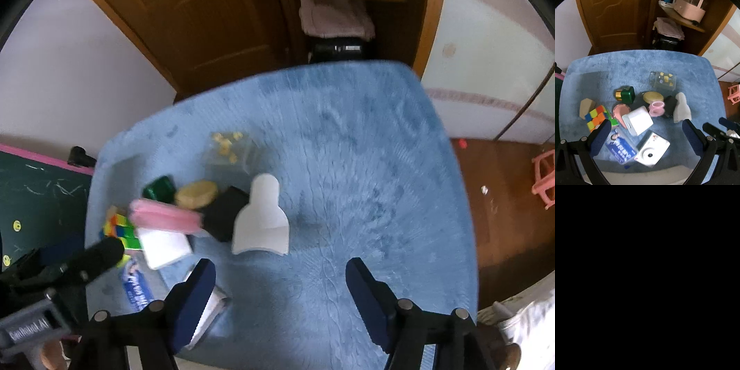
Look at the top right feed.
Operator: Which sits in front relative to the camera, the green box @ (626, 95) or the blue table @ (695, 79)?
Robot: The green box, by the look of it.
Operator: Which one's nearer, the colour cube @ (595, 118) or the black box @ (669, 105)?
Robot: That's the colour cube.
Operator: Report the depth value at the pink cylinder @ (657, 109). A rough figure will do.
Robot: Roughly 14 centimetres.
